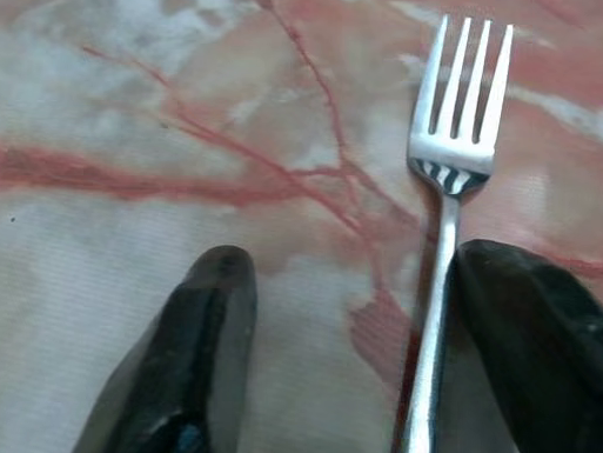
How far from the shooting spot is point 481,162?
0.11m

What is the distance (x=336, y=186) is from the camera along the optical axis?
116mm

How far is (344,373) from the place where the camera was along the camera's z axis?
9.3cm

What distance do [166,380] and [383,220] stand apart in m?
0.07

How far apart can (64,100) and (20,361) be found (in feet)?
0.24

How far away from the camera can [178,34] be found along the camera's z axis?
0.14 m

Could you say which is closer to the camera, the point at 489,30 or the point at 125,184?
the point at 125,184

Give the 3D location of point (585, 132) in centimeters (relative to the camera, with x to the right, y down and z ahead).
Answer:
(7.6, -2.5, 12.4)

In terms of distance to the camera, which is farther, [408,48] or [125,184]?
[408,48]

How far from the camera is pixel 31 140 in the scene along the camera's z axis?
12.4cm

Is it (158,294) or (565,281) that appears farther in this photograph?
(158,294)

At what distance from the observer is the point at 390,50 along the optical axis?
5.55 inches

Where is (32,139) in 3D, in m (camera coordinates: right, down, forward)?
(-0.071, -0.023, 0.124)

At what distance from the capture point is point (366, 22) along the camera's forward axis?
5.81 inches

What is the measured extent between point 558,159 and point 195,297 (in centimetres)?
9.7

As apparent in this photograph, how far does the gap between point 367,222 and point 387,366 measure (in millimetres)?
34

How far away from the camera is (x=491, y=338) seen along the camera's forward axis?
0.09 metres

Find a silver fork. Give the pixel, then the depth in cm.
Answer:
[460,126], 12.0 cm
